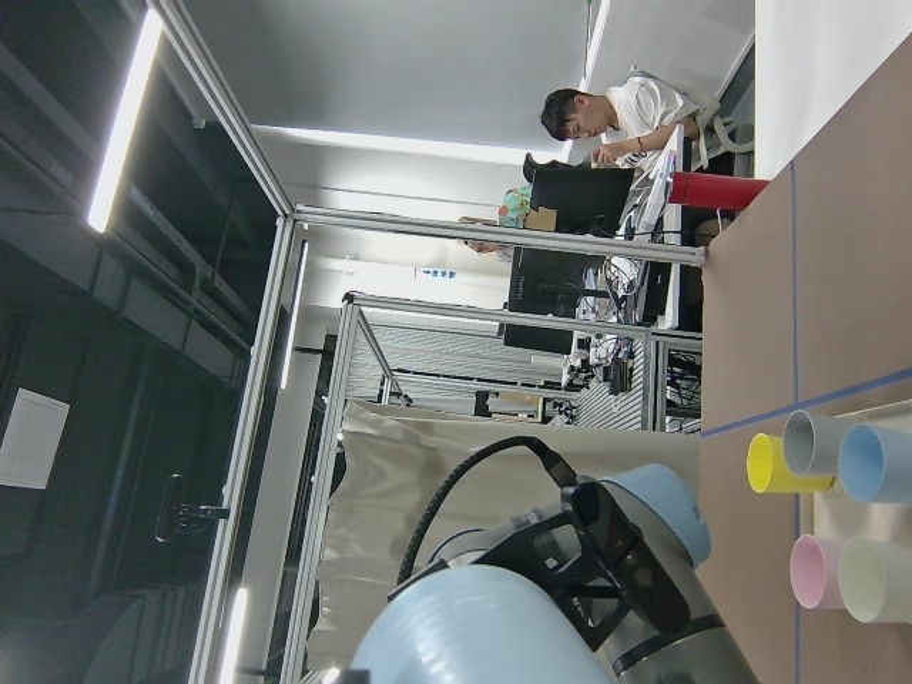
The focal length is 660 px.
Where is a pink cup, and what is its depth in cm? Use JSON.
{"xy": [815, 555], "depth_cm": 71.7}
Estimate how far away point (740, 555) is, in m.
1.086
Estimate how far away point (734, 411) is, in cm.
118.1
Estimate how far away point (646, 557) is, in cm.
36.8
